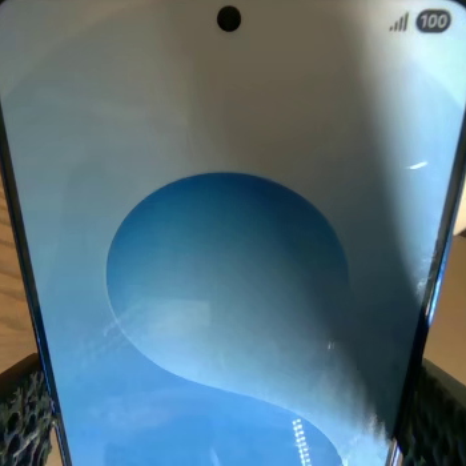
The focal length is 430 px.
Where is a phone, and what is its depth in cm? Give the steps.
Pixel: (233, 124)
Endpoints: (13, 226), (452, 226)
Size in the image = 452 - 13 = 439 px
Real size ≈ 7.4 cm
Distance from the camera = focal length · real size / size in the image = 430 · 7.4 / 439 = 7.2 cm
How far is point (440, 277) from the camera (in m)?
0.076
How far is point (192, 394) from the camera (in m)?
0.087
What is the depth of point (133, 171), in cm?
7.0
